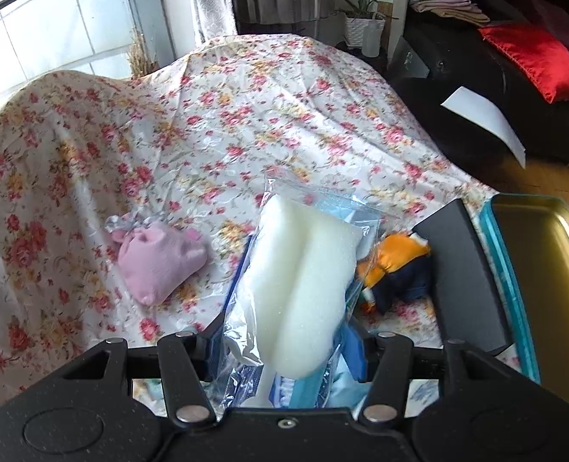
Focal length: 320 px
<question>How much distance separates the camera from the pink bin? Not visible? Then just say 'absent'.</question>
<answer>absent</answer>
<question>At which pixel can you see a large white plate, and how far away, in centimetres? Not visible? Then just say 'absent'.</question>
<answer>absent</answer>
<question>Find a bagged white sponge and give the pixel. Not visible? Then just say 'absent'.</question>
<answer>(x=302, y=283)</answer>
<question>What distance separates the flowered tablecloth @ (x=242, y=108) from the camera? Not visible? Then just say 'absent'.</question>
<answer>48.9 centimeters</answer>
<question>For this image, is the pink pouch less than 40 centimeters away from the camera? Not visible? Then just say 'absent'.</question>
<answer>yes</answer>
